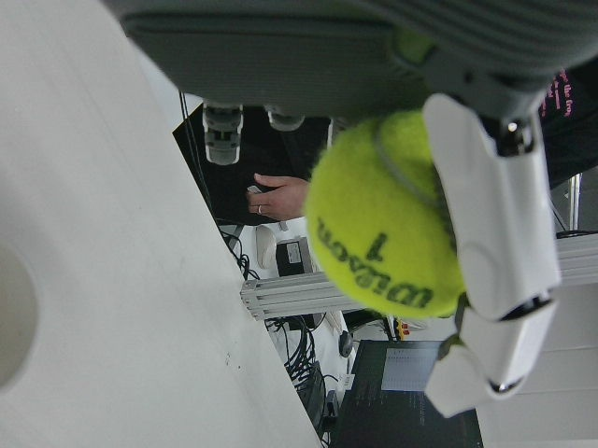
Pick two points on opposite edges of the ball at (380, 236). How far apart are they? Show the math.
Real span: about 5.4 cm
Edges: (354, 126), (400, 316)
Span in pixels = sqrt((400 - 354)^2 + (316 - 126)^2) = 195 px
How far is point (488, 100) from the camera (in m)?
0.07
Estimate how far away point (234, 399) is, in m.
0.63
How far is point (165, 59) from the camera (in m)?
0.09
